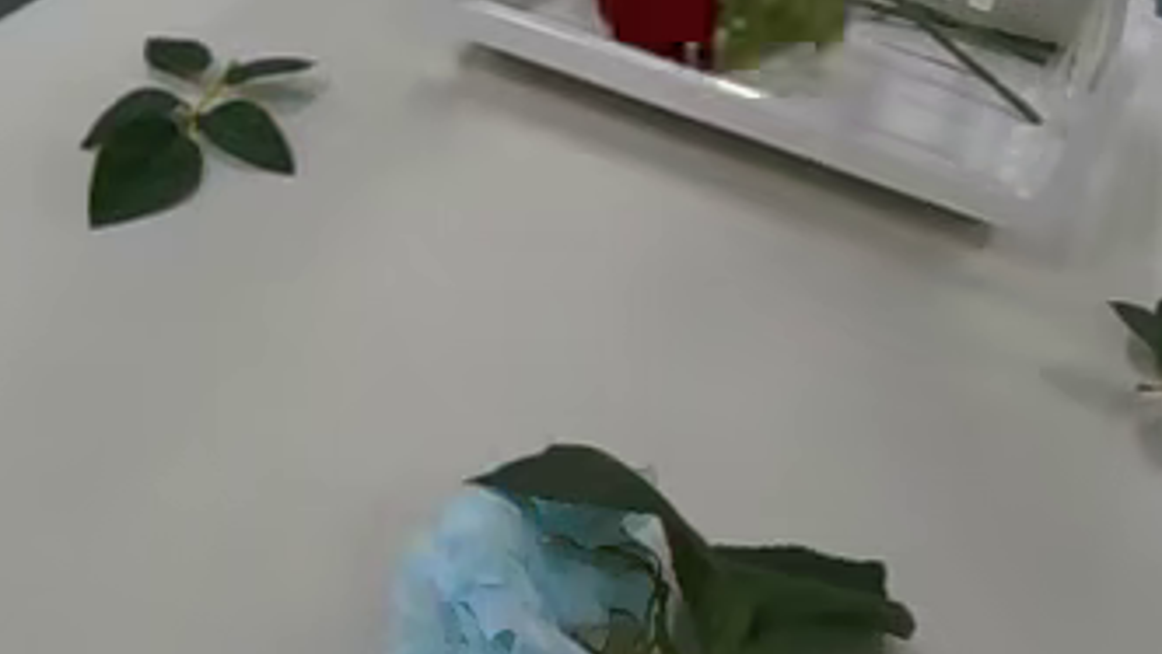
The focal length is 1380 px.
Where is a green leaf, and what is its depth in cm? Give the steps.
Location: (253, 134)
Edges: (207, 111), (292, 153)
Size in the image = sqrt((292 - 207)^2 + (153 - 111)^2) = 95 px
Physical size: about 4.8 cm
Depth = focal length * physical size / size in the image = 1380 * 4.8 / 95 = 69.7 cm
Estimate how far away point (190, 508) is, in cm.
49.3
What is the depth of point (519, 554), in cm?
40.4
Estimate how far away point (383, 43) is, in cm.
74.9
